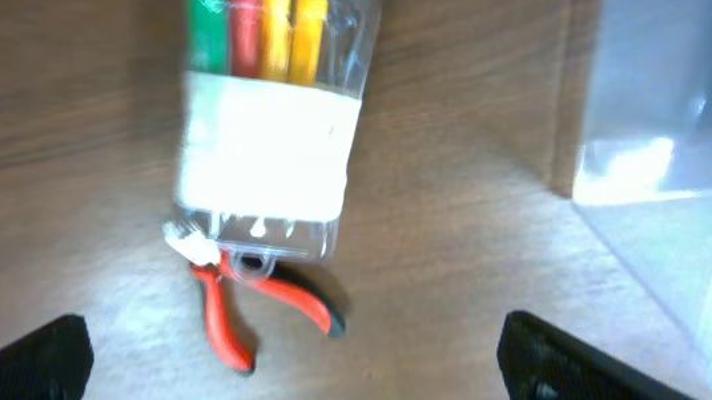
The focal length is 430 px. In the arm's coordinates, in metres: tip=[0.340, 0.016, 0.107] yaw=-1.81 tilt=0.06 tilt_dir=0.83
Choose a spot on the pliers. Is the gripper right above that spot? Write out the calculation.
Pliers: pixel (284, 286)
Where the gripper would land: (307, 181)
Gap right in the picture ≈ -0.012 m
Gap up in the picture ≈ -0.070 m
Picture right, in the arm's axes = (cos(yaw), sin(yaw)) = (cos(-1.81), sin(-1.81)) = (-0.237, -0.972)
Picture up, in the arm's axes = (-sin(yaw), cos(yaw)) = (0.972, -0.237)
Move = gap right × picture right + gap up × picture up = -0.012 × (-0.237, -0.972) + (-0.070) × (0.972, -0.237) = (-0.065, 0.028) m
Goal = tip + move = (0.340, 0.016) + (-0.065, 0.028) = (0.275, 0.044) m
Length of the move = √((-0.065)² + 0.028²) = 0.071 m
Lined up (within 0.02 m)? 0.071 ≥ 0.02, so no
